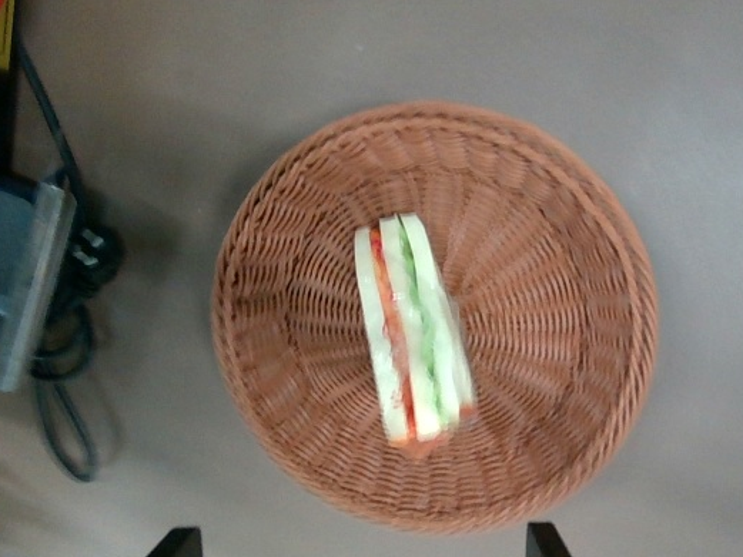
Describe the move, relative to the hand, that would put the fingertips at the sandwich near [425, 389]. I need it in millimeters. 5 mm right / 2 mm up / 158 mm forward.
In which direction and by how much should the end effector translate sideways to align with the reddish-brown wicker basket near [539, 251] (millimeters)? 83 mm right.
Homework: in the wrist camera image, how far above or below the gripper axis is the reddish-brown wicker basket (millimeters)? 81 mm up.
